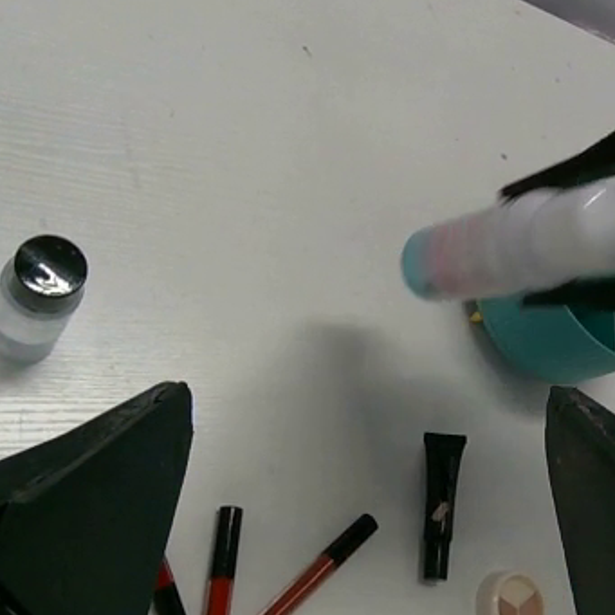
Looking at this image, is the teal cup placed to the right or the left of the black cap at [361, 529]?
right
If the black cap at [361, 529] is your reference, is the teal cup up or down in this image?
up
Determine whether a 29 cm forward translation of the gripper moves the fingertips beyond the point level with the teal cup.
Yes
